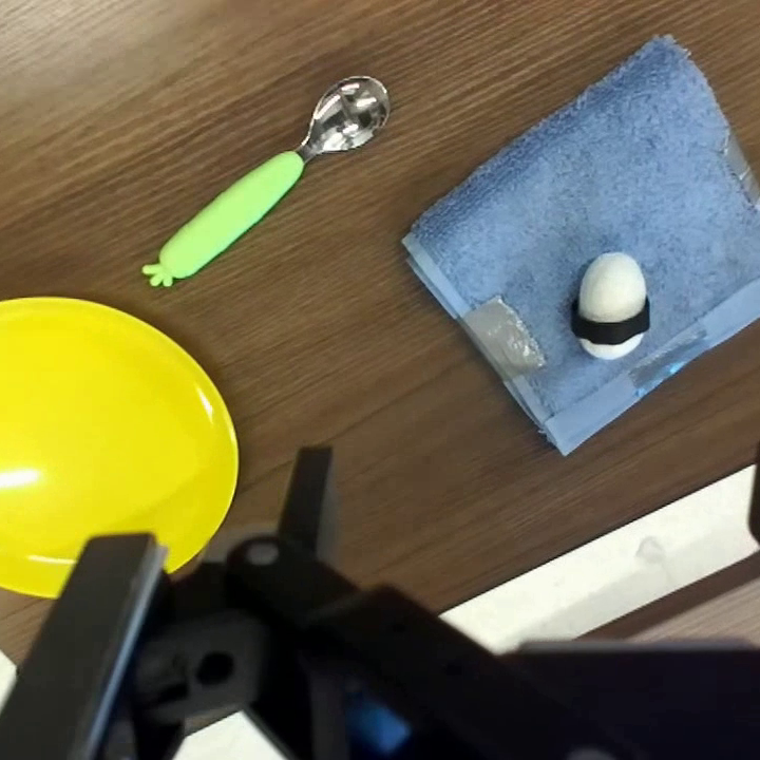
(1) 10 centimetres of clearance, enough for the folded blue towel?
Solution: No.
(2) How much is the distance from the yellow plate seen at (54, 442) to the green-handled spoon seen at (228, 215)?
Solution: 16.8 centimetres.
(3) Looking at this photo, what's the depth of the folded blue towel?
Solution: 39.6 centimetres.
